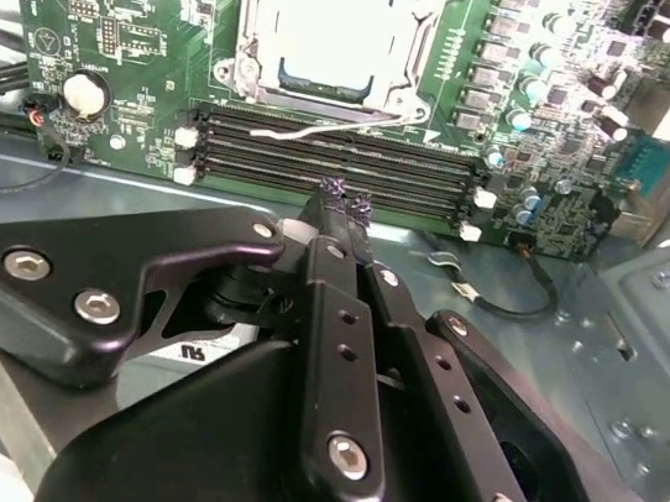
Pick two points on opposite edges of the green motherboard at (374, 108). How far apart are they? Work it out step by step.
True span ~ 27.2 cm
Endpoints: (61, 108), (627, 108)
Apparent span = 627 - 61 = 566 px
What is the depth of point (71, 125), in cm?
25.4
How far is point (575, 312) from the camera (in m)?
0.22
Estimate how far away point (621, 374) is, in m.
0.19
